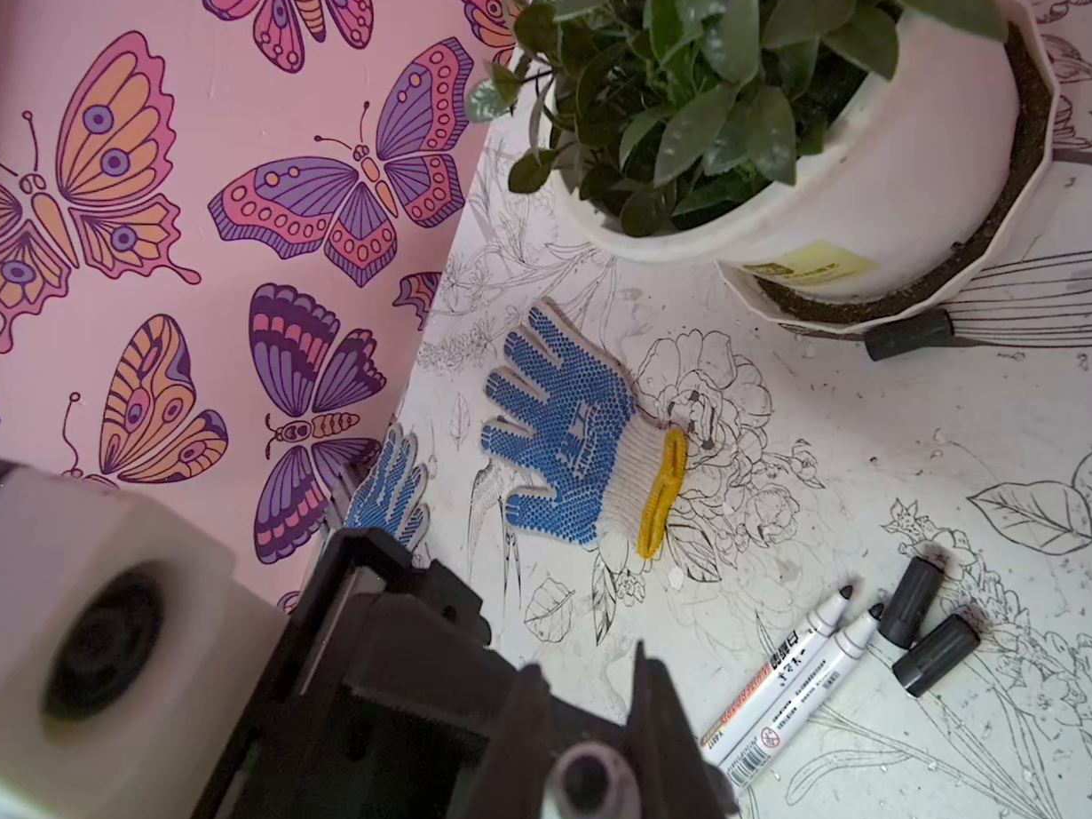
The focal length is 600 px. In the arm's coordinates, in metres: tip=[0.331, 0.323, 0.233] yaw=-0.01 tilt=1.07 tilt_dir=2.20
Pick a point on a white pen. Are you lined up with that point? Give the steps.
White pen: at (778, 727)
Going straight down, the gripper lands at: (991, 615)
Gap right in the picture ≈ -0.093 m
Gap up in the picture ≈ -0.049 m
Picture right, in the arm's axes = (cos(yaw), sin(yaw)) = (cos(-0.01), sin(-0.01)) = (1.000, -0.010)
Picture up, in the arm's axes = (-sin(yaw), cos(yaw)) = (0.010, 1.000)
Move = gap right × picture right + gap up × picture up = -0.093 × (1.000, -0.010) + (-0.049) × (0.010, 1.000) = (-0.093, -0.048) m
Goal = tip + move = (0.331, 0.323) + (-0.093, -0.048) = (0.238, 0.275) m
Length of the move = √((-0.093)² + (-0.048)²) = 0.105 m
Lined up (within 0.02 m)? 0.105 ≥ 0.02, so no
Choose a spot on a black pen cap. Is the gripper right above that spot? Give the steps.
Black pen cap: at (944, 648)
Going straight down, the gripper lands at: (991, 615)
Gap right in the picture ≈ -0.015 m
Gap up in the picture ≈ -0.012 m
Picture right, in the arm's axes = (cos(yaw), sin(yaw)) = (cos(-0.01), sin(-0.01)) = (1.000, -0.010)
Picture up, in the arm's axes = (-sin(yaw), cos(yaw)) = (0.010, 1.000)
Move = gap right × picture right + gap up × picture up = -0.015 × (1.000, -0.010) + (-0.012) × (0.010, 1.000) = (-0.015, -0.012) m
Goal = tip + move = (0.331, 0.323) + (-0.015, -0.012) = (0.316, 0.311) m
Length of the move = √((-0.015)² + (-0.012)²) = 0.019 m
Lined up (within 0.02 m)? 0.019 < 0.02, so yes
